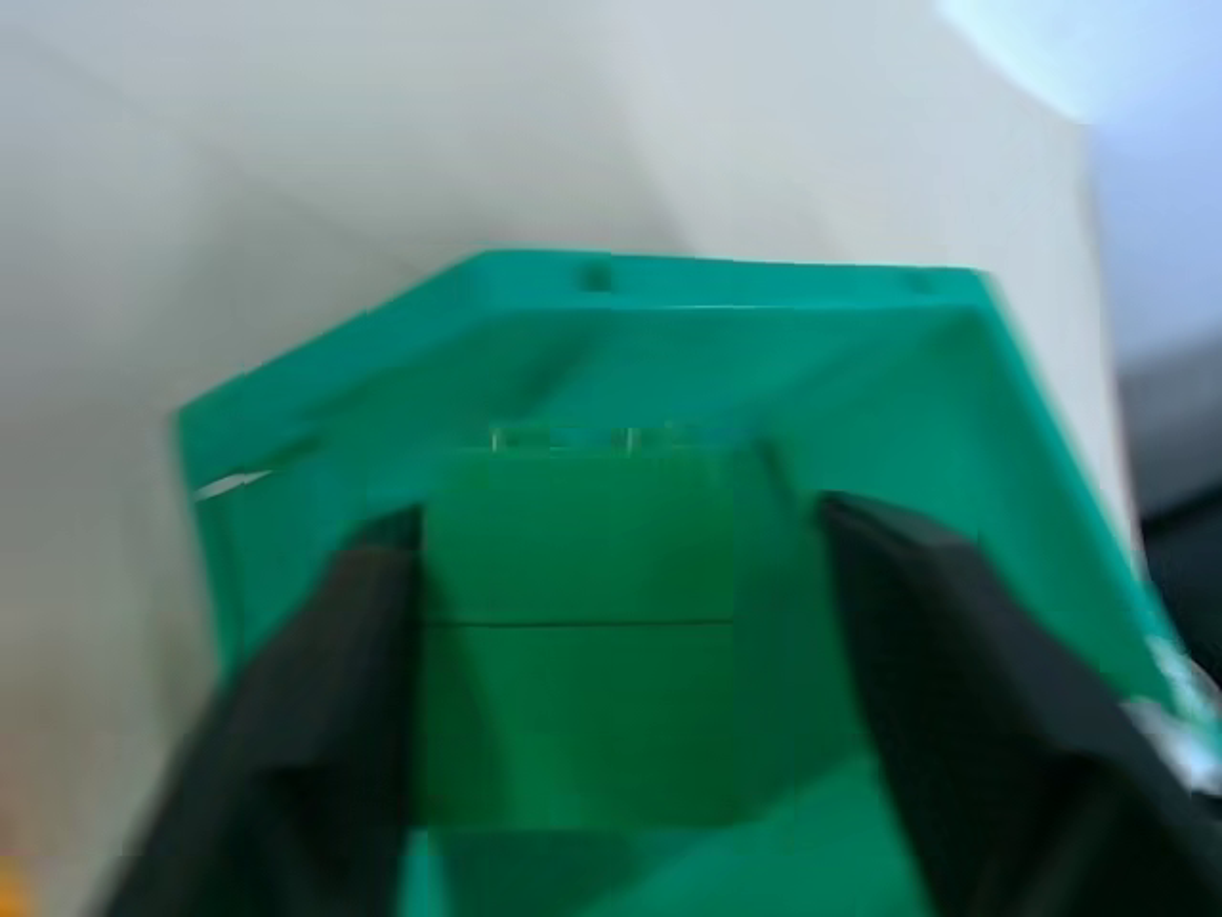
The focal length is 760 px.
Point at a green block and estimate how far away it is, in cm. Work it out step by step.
Position in the image: (575, 612)
Opposite edges: (582, 447), (582, 828)
Size in pixels = 828 - 447 = 381 px
Real size ≈ 4.3 cm
Depth = focal length * real size / size in pixels = 760 * 4.3 / 381 = 8.6 cm
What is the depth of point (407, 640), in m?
0.08
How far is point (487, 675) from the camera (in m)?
0.08
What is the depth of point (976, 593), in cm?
6.9
